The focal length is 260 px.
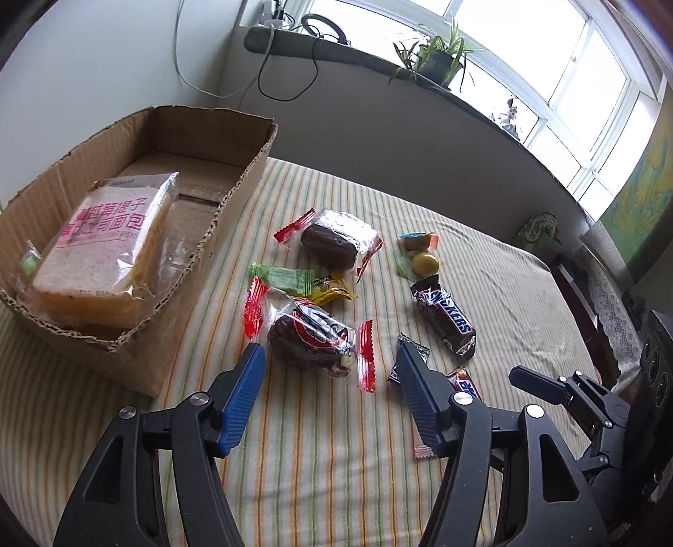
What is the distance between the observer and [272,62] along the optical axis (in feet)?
1.544

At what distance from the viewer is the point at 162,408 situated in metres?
0.100

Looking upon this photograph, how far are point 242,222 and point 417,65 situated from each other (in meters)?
0.584

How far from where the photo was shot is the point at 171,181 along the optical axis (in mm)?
146

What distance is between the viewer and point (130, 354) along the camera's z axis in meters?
0.068

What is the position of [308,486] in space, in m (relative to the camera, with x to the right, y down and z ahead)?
(-0.014, 0.109, 0.100)

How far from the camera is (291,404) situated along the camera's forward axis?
12.9 centimetres

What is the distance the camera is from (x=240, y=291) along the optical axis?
168mm

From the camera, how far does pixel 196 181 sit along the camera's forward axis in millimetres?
222

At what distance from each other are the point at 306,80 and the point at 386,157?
0.993 feet

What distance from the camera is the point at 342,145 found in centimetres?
63.9

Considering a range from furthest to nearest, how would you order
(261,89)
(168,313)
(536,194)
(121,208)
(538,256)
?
(538,256)
(536,194)
(261,89)
(121,208)
(168,313)

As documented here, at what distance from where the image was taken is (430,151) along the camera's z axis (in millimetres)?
647

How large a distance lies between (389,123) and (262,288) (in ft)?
2.032

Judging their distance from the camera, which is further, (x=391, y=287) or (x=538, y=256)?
(x=538, y=256)

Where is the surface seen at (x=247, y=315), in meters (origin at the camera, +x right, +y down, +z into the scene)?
(-0.048, 0.022, 0.134)

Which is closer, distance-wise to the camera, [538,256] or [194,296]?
[194,296]

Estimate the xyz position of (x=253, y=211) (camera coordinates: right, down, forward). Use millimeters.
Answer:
(-75, -56, 225)

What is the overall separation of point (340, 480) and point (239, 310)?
0.392 feet

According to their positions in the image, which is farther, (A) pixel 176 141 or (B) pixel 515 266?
(B) pixel 515 266

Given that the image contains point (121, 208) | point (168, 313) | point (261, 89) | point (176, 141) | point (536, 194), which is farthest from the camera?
point (536, 194)

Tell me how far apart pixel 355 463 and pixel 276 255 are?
0.514 feet
